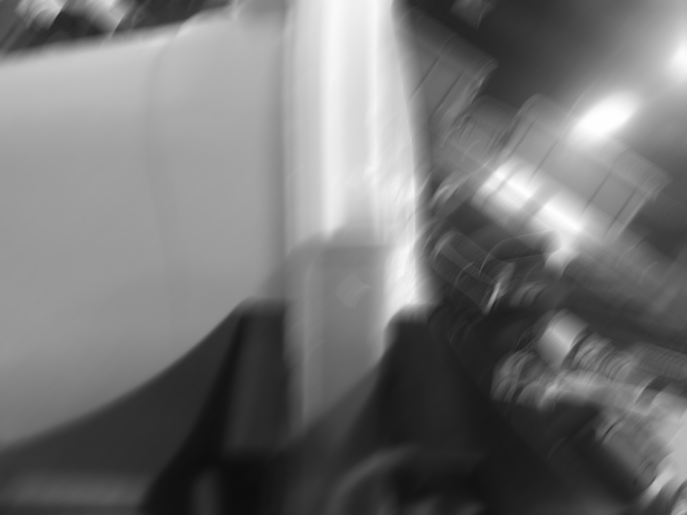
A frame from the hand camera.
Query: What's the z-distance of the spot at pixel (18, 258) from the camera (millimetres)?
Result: 156 mm.
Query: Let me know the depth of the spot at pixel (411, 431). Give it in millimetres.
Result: 78 mm.
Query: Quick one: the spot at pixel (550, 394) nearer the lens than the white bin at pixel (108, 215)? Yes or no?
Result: No.
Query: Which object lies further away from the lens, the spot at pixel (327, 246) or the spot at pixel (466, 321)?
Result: The spot at pixel (466, 321).
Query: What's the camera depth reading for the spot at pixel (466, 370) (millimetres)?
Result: 93 mm.
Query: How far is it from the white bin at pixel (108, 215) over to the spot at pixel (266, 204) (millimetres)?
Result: 58 mm.
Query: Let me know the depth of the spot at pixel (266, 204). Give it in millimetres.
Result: 133 mm.
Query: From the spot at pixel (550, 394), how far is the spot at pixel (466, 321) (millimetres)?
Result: 80 mm.
